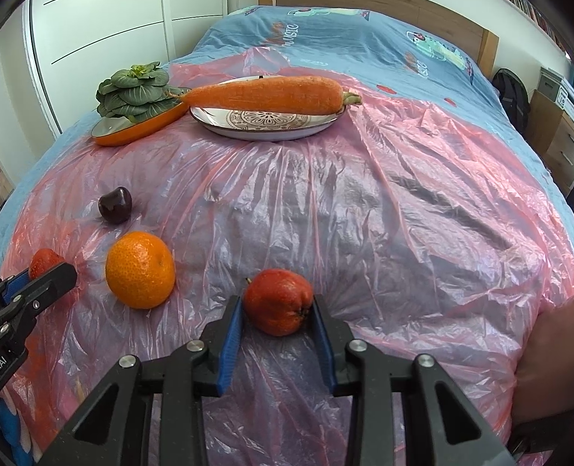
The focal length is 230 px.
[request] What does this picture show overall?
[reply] A robot gripper holds a round reddish item above a bed covered with thin plastic sheeting, where other produce-like items and plates are set out.
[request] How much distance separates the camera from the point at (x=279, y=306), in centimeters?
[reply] 10.0 centimeters.
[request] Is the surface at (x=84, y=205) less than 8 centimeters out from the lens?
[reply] No.
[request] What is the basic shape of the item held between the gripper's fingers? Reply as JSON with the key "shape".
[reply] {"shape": "round"}
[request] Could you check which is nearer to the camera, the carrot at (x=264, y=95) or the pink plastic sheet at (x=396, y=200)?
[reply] The pink plastic sheet.
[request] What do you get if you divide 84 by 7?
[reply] Dividing 84 by 7 gives 12.
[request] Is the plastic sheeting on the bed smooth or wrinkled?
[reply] The plastic sheeting is wrinkled.
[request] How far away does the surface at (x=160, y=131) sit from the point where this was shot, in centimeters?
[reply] 23.5 centimeters.
